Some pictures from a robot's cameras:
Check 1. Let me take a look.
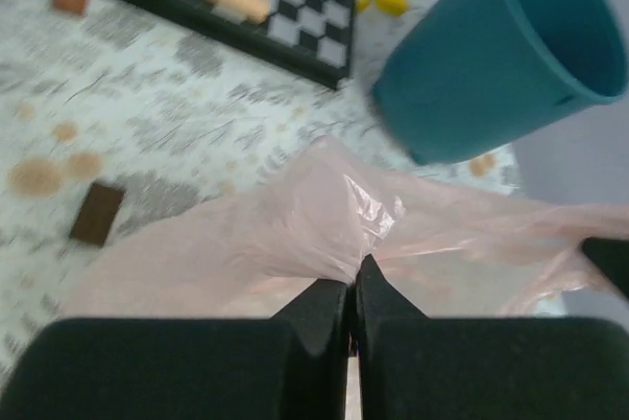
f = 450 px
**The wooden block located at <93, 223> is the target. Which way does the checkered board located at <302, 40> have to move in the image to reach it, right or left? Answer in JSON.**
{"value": "left"}

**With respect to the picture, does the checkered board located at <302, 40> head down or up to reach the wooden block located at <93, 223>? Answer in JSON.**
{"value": "down"}

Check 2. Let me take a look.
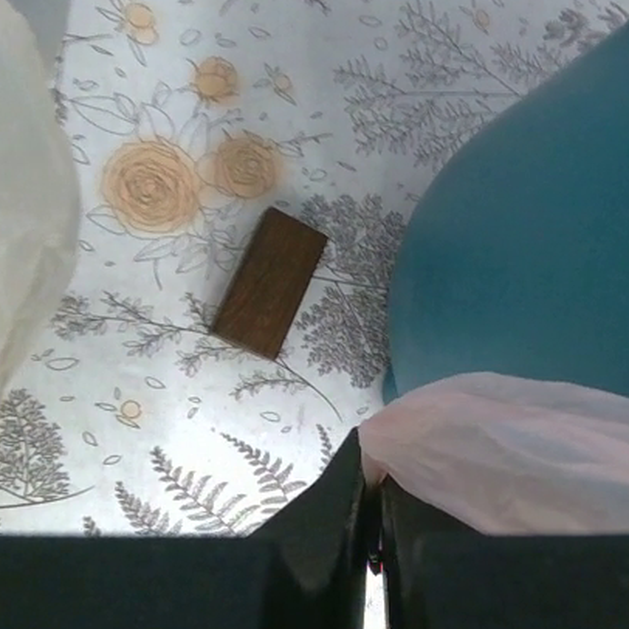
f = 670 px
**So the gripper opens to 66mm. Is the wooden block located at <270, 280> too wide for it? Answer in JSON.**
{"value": false}

